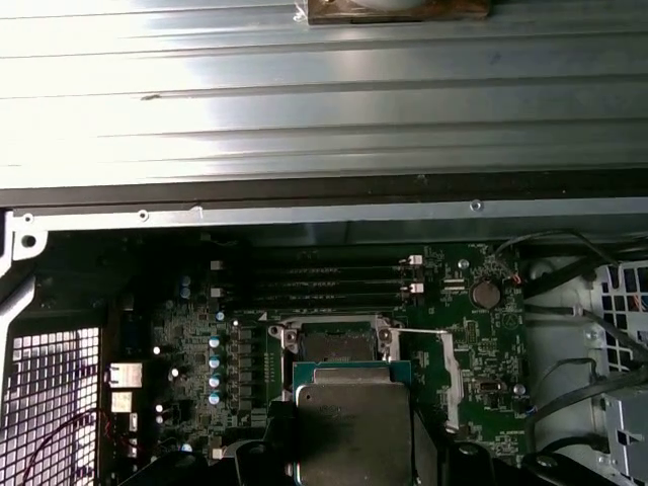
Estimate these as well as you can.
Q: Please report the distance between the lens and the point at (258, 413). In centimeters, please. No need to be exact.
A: 30
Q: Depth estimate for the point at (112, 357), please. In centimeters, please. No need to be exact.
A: 29
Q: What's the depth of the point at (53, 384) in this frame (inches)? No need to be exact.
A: 9
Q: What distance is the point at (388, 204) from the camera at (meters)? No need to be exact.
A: 0.16
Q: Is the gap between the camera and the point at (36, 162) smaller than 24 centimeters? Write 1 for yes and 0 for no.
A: 0
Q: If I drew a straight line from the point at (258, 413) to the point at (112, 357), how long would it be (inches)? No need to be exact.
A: 4
